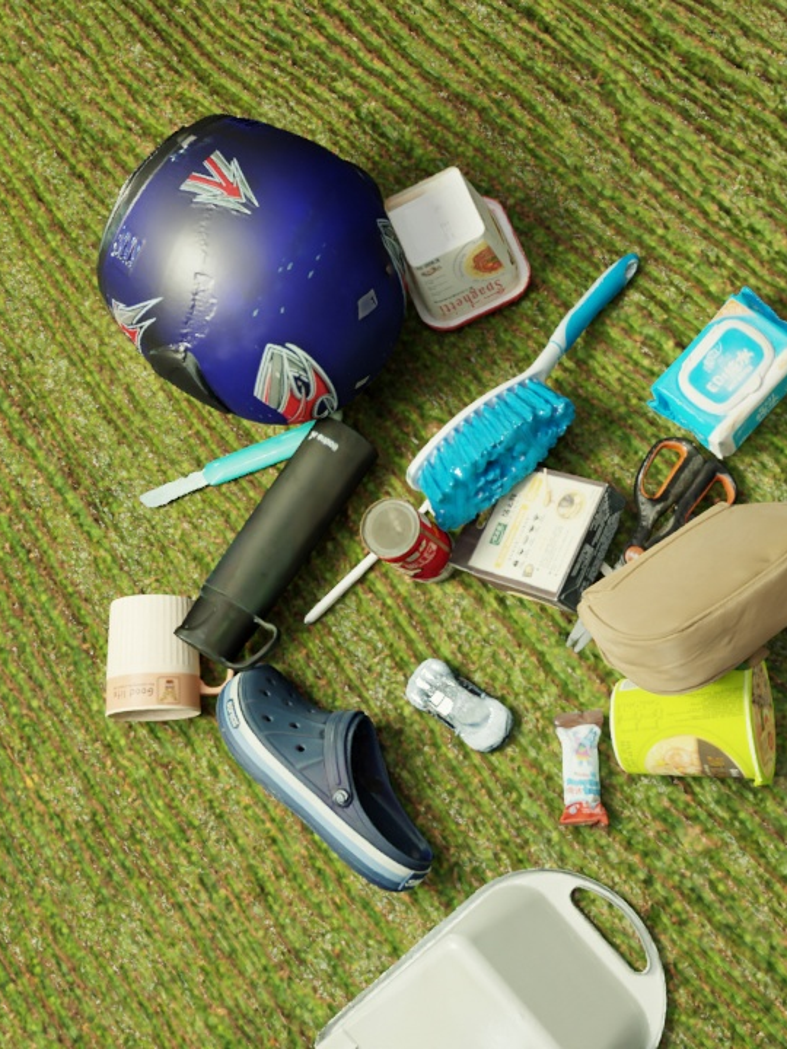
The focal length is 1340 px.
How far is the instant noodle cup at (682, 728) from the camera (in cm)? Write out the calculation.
Edge pixels: (609, 718), (775, 718)
Physical size ≈ 14.0 cm
Size in pixels = 775 − 609 = 166 px
Distance from the camera = focal length × physical size ÷ size in pixels = 1340 × 14.0 ÷ 166 = 113.0 cm
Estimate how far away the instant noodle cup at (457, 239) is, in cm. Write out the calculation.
Edge pixels: (423, 180), (486, 314)
Physical size ≈ 13.9 cm
Size in pixels = √((486 − 423)² + (314 − 180)²) = 148 px
Distance from the camera = focal length × physical size ÷ size in pixels = 1340 × 13.9 ÷ 148 = 125.9 cm
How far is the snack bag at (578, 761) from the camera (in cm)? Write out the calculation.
Edge pixels: (579, 712), (583, 825)
Physical size ≈ 9.9 cm
Size in pixels = √((583 − 579)² + (825 − 712)²) = 113 px
Distance from the camera = focal length × physical size ÷ size in pixels = 1340 × 9.9 ÷ 113 = 117.4 cm
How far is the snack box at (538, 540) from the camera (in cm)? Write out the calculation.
Edge pixels: (456, 534), (595, 581)
Physical size ≈ 13.0 cm
Size in pixels = √((595 − 456)² + (581 − 534)²) = 147 px
Distance from the camera = focal length × physical size ÷ size in pixels = 1340 × 13.0 ÷ 147 = 118.5 cm
